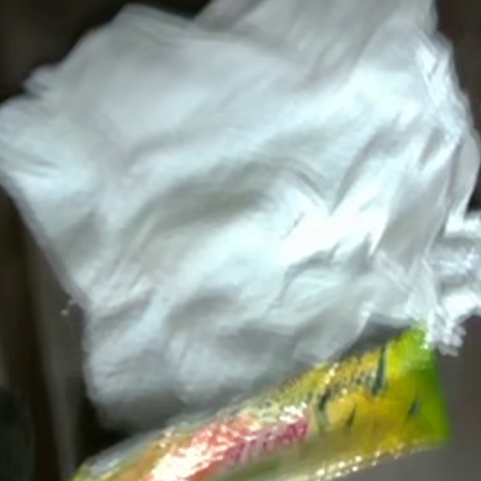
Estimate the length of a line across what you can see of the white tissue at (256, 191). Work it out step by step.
Physical span ≈ 14.1 cm
Opposite edges: (66, 287), (459, 89)
Span in the image = √((459 − 66)² + (287 − 89)²) = 440 px
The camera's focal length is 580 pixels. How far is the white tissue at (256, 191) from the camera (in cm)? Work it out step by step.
Depth = focal length × physical span ÷ span in the image = 580 × 14.1 ÷ 440 = 18.6 cm
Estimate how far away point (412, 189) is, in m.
0.19
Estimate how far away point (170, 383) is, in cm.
18.4
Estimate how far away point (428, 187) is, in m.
0.19
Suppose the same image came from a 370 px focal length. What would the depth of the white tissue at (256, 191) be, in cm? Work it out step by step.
Depth = focal length × physical span ÷ span in the image = 370 × 14.1 ÷ 440 = 11.9 cm
